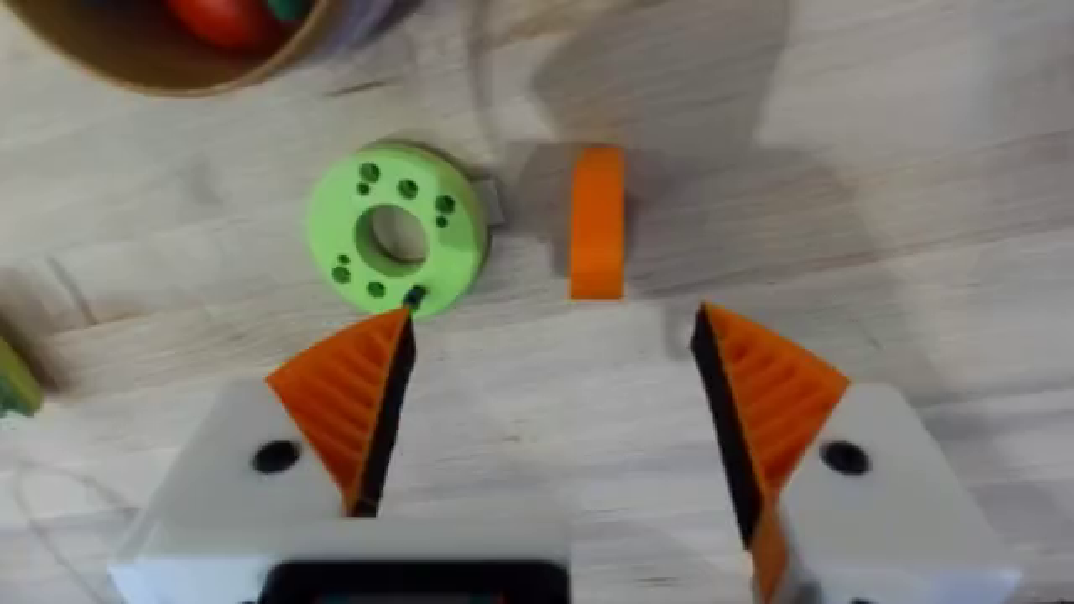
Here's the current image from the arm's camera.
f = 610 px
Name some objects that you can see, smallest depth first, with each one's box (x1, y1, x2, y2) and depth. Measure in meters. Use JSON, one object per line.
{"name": "brown bowl", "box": [2, 0, 391, 97], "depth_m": 0.224}
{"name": "orange block", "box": [569, 146, 626, 300], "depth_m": 0.231}
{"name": "green plastic ring", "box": [307, 144, 488, 317], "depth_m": 0.287}
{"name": "green and yellow object", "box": [0, 339, 44, 416], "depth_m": 0.369}

